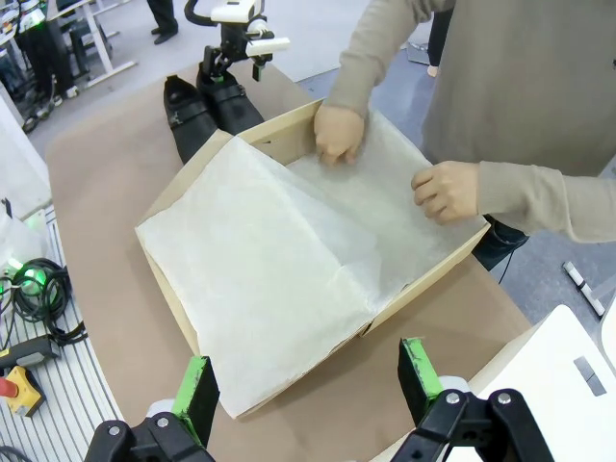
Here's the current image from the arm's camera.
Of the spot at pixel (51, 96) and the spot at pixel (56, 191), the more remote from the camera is the spot at pixel (51, 96).
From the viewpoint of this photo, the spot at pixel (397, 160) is 536 millimetres away.
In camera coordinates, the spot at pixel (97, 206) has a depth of 643 millimetres.
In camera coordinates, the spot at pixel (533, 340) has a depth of 318 millimetres.
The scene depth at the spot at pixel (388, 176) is 550 millimetres.
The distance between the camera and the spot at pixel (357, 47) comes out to 476 millimetres.
